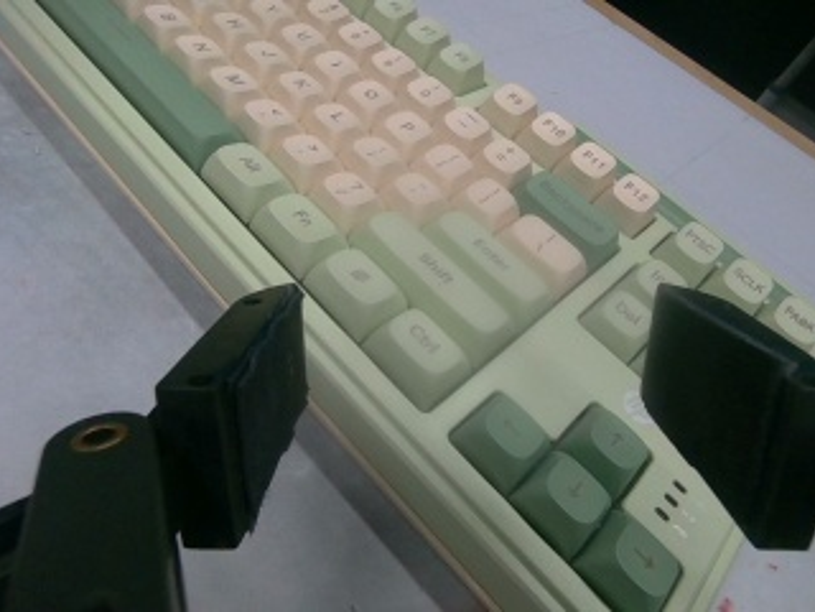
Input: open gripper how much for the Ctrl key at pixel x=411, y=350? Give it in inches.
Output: 0.8
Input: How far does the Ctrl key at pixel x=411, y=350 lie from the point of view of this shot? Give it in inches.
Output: 5.2
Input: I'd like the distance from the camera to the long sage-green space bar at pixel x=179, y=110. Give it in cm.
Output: 15.9
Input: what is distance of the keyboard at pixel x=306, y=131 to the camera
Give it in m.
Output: 0.176
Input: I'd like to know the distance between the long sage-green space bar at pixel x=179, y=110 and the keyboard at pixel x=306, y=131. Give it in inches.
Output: 1.5
